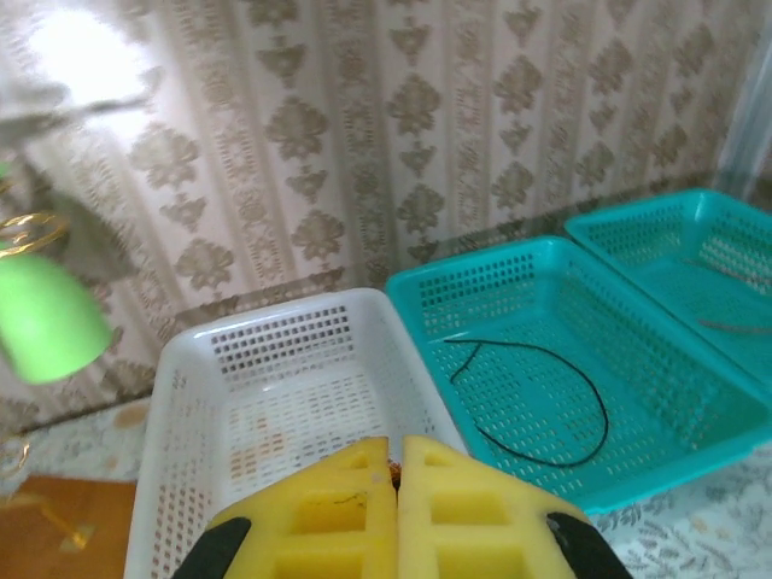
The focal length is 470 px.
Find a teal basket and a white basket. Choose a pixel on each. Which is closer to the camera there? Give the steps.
Teal basket: at (688, 413), depth ≈ 46.9 cm
White basket: at (263, 391), depth ≈ 59.1 cm
Compare the depths: 46.9 < 59.1
Closer: teal basket
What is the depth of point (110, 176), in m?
0.479
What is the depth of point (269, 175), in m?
0.537
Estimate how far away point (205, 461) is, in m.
0.495
